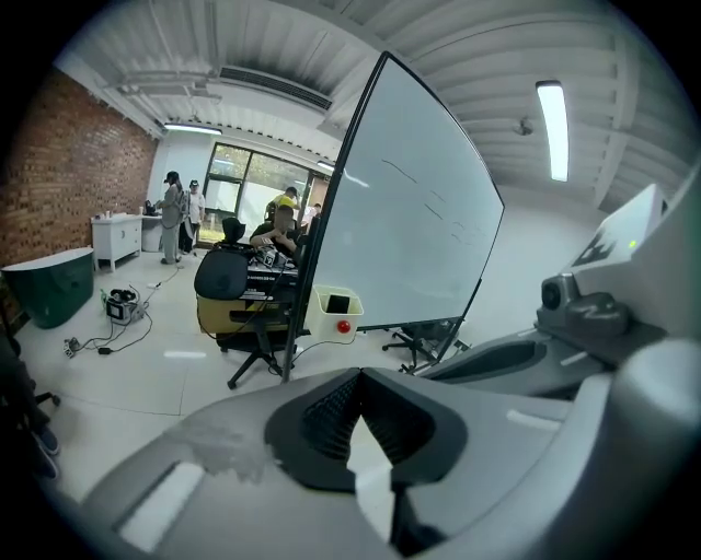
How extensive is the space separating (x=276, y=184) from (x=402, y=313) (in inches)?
148.15

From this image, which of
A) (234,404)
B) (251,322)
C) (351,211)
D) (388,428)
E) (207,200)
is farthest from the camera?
(207,200)

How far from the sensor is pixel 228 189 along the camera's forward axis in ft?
8.597

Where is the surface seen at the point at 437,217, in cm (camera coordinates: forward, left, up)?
(57.9, -33.1, 25.1)

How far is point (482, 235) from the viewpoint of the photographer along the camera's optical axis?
84.8 cm

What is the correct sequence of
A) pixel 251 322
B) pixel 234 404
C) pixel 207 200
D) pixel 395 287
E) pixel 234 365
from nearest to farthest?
pixel 234 404, pixel 395 287, pixel 251 322, pixel 234 365, pixel 207 200

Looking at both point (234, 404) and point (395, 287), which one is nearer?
point (234, 404)

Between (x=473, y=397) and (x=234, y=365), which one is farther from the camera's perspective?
(x=234, y=365)

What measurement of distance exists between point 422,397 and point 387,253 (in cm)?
48.9

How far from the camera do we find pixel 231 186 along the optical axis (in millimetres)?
2634

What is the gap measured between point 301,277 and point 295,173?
3.840 metres

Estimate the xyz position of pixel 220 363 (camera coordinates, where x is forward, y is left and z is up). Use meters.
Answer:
(0.980, 0.998, -0.627)

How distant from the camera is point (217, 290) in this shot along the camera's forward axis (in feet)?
2.013

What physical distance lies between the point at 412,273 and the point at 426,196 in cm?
29.3

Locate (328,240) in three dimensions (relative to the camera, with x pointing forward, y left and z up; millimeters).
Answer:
(406, 61, 104)

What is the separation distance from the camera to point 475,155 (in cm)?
56.9

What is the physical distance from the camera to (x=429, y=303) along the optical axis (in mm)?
781

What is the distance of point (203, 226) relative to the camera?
8.416ft

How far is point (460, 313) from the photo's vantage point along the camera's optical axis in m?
1.087

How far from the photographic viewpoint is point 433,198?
531 mm

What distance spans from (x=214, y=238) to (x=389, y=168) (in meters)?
3.794

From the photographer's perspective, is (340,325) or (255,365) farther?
(255,365)

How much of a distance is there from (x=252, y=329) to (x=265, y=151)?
3.592m
